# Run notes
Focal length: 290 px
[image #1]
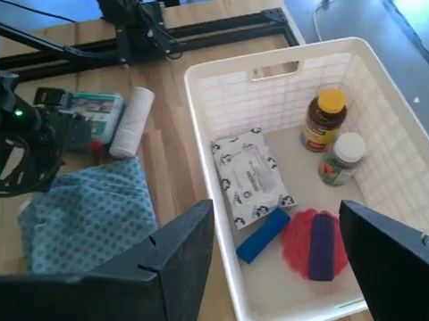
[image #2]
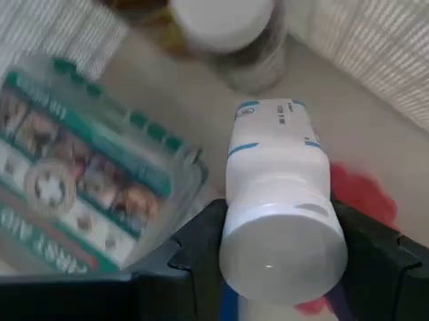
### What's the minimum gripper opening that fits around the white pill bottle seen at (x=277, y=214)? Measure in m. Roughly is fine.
0.04

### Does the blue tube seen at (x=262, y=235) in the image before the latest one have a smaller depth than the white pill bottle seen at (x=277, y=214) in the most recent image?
No.

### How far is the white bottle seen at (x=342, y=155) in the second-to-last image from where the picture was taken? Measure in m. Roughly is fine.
0.50

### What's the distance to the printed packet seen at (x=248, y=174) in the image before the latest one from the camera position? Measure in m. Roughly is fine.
0.54

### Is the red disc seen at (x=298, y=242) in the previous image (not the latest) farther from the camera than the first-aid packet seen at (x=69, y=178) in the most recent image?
Yes.

